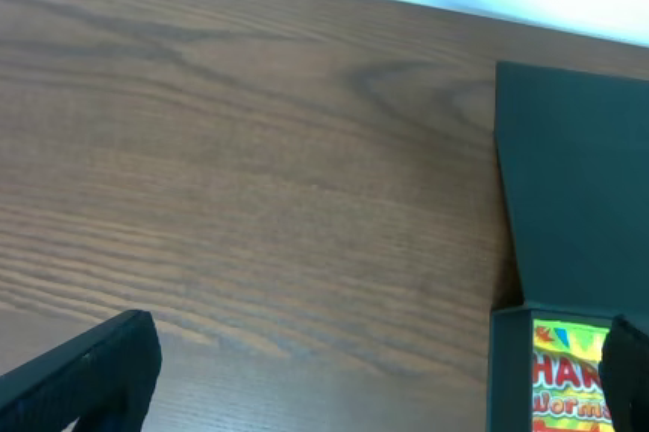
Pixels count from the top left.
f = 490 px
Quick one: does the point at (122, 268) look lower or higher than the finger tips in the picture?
higher
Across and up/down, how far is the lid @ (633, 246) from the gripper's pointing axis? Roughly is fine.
20cm right and 15cm down
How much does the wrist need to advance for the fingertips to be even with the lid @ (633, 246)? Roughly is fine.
24cm
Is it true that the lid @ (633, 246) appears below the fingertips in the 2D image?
no
